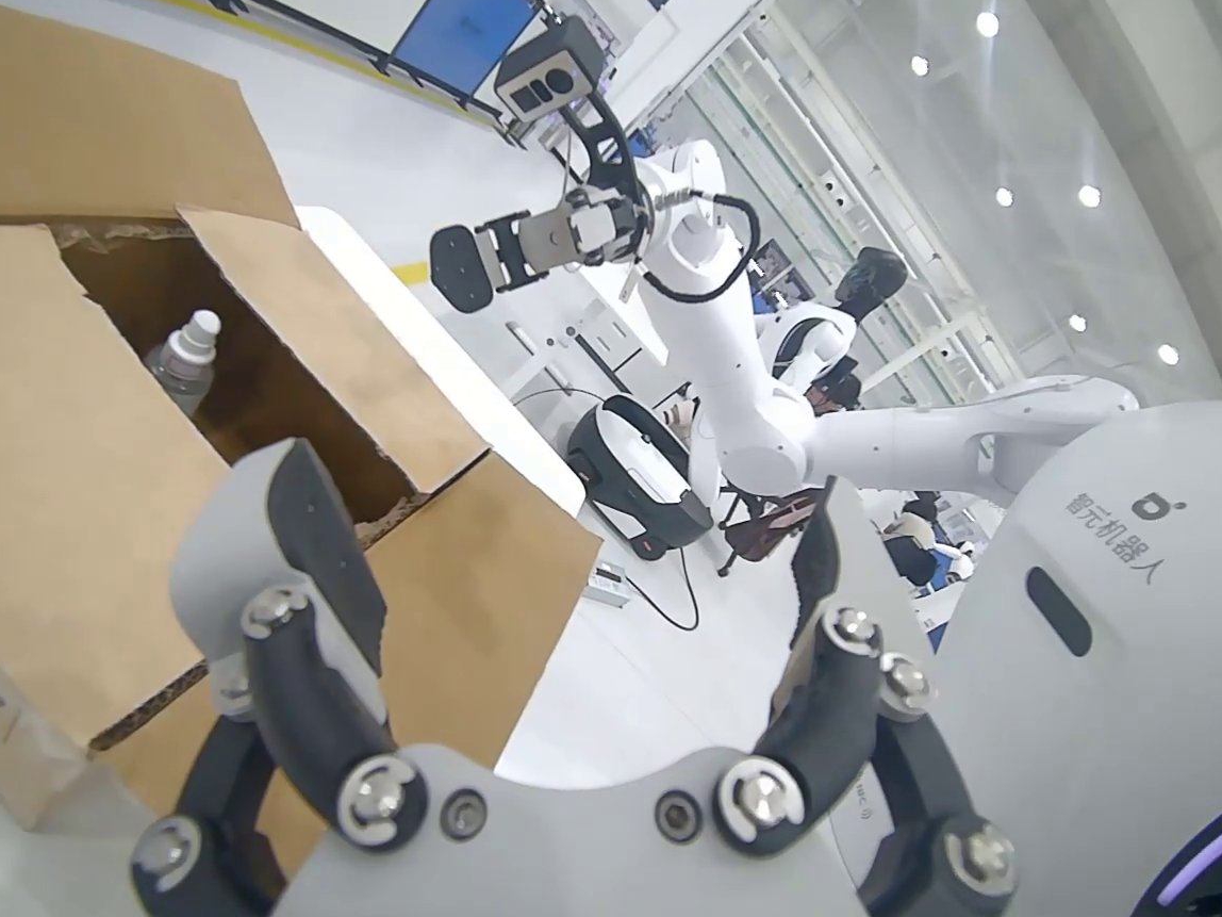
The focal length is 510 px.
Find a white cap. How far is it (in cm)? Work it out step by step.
Pixel: (186, 354)
Edge pixels: (181, 358), (220, 319)
Span in pixels = sqrt((220 - 181)^2 + (358 - 319)^2) = 55 px
Physical span: about 3.5 cm
Distance from the camera = focal length * physical span / span in pixels = 510 * 3.5 / 55 = 32.5 cm
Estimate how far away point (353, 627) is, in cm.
9.5
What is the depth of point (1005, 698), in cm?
31.9
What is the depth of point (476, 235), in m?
0.355
